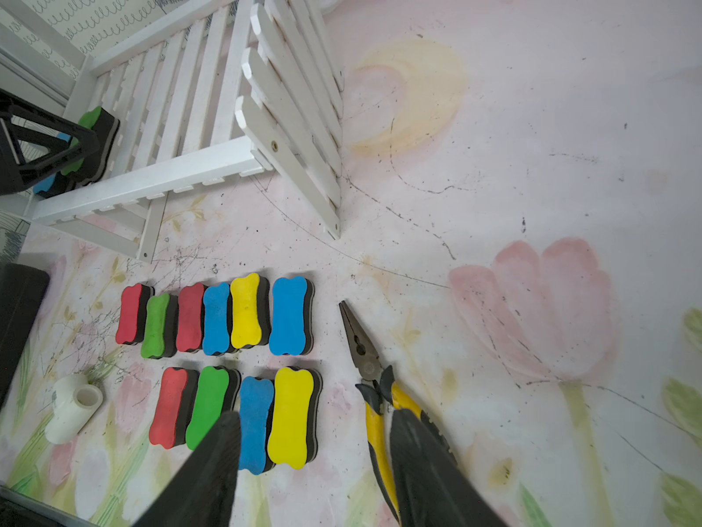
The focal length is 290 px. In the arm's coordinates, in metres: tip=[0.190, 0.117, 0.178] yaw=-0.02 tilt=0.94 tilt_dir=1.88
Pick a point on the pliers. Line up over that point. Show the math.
Pliers: pixel (379, 387)
Going straight down, the gripper lands at: (397, 407)
Error right in the image ≈ -0.011 m
Error up in the image ≈ 0.014 m
Image right, in the arm's axes = (cos(yaw), sin(yaw)) = (cos(-0.02), sin(-0.02)) = (1.000, -0.020)
Image up, in the arm's axes = (-sin(yaw), cos(yaw)) = (0.020, 1.000)
Move = error right · image right + error up · image up = -0.011 · (1.000, -0.020) + 0.014 · (0.020, 1.000) = (-0.011, 0.014) m
Target = tip + move = (0.190, 0.117) + (-0.011, 0.014) = (0.179, 0.131) m
Distance to move = √((-0.011)² + 0.014²) = 0.018 m
Lined up already (within 0.02 m)? 0.018 < 0.02, so yes
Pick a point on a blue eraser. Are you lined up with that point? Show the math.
Blue eraser: pixel (256, 388)
Going straight down, the gripper lands at: (397, 407)
Error right in the image ≈ -0.125 m
Error up in the image ≈ 0.012 m
Image right, in the arm's axes = (cos(yaw), sin(yaw)) = (cos(-0.02), sin(-0.02)) = (1.000, -0.020)
Image up, in the arm's axes = (-sin(yaw), cos(yaw)) = (0.020, 1.000)
Move = error right · image right + error up · image up = -0.125 · (1.000, -0.020) + 0.012 · (0.020, 1.000) = (-0.125, 0.015) m
Target = tip + move = (0.190, 0.117) + (-0.125, 0.015) = (0.065, 0.132) m
Distance to move = √((-0.125)² + 0.015²) = 0.126 m
Lined up (within 0.02 m)? 0.126 ≥ 0.02, so no
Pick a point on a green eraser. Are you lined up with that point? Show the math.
Green eraser: pixel (162, 306)
Going straight down, the gripper lands at: (397, 407)
Error right in the image ≈ -0.265 m
Error up in the image ≈ 0.099 m
Image right, in the arm's axes = (cos(yaw), sin(yaw)) = (cos(-0.02), sin(-0.02)) = (1.000, -0.020)
Image up, in the arm's axes = (-sin(yaw), cos(yaw)) = (0.020, 1.000)
Move = error right · image right + error up · image up = -0.265 · (1.000, -0.020) + 0.099 · (0.020, 1.000) = (-0.263, 0.104) m
Target = tip + move = (0.190, 0.117) + (-0.263, 0.104) = (-0.073, 0.221) m
Distance to move = √((-0.263)² + 0.104²) = 0.283 m
Lined up (within 0.02 m)? 0.283 ≥ 0.02, so no
